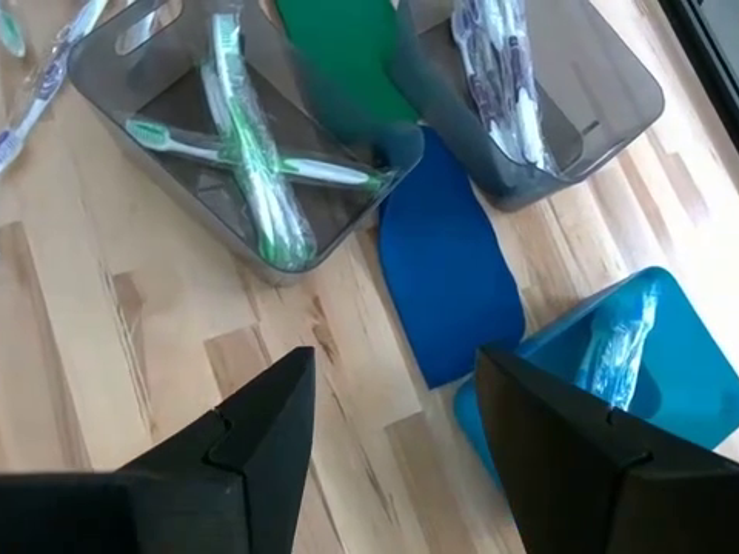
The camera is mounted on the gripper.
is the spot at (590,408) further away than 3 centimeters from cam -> Yes
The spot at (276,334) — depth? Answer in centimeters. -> 35.9 centimeters
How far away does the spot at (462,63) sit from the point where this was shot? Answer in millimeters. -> 446 millimeters
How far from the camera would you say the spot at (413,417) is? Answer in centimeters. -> 36.9 centimeters
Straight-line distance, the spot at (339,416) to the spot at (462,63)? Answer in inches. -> 12.6 inches
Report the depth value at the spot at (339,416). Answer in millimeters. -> 357 millimeters
